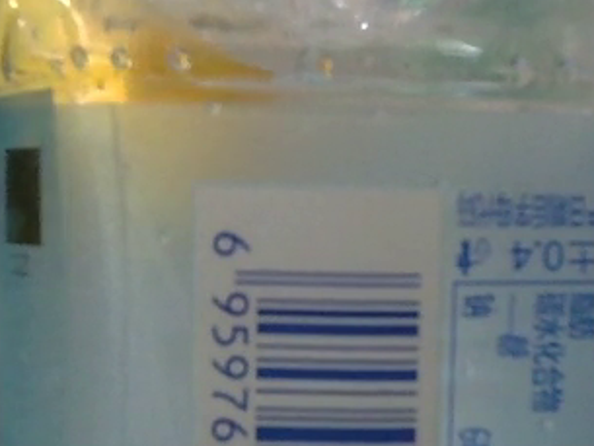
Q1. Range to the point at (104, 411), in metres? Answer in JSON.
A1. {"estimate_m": 0.046}

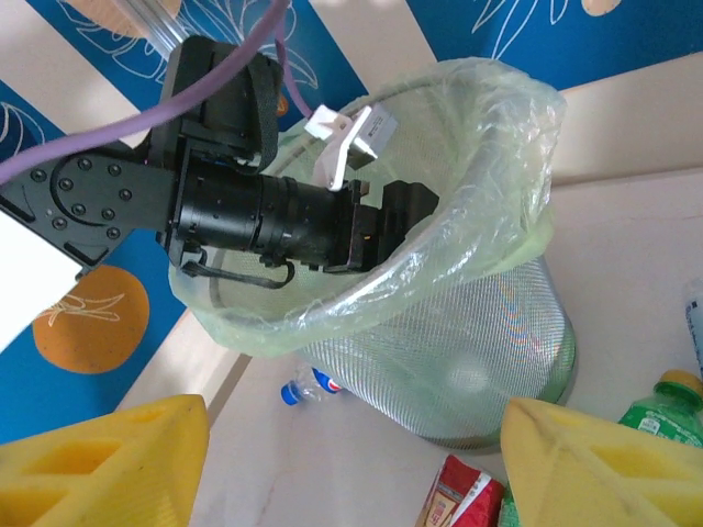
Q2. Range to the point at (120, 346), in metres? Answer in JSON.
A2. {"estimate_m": 0.661}

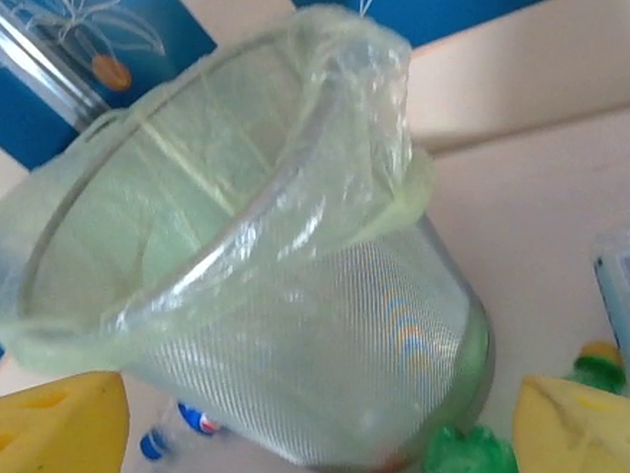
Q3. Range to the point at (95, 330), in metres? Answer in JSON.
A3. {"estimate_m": 0.275}

